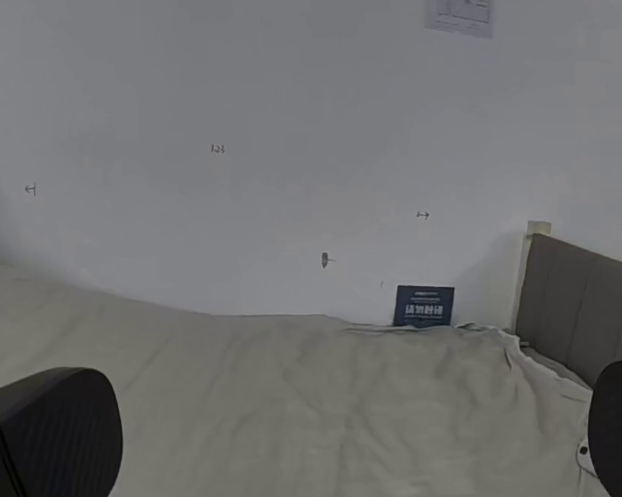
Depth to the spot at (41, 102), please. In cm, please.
117.0
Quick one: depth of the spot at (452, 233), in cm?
123.6
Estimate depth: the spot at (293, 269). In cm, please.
126.1
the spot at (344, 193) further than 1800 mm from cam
no
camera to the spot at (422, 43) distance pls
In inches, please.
44.0
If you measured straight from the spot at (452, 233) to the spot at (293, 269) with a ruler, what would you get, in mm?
483
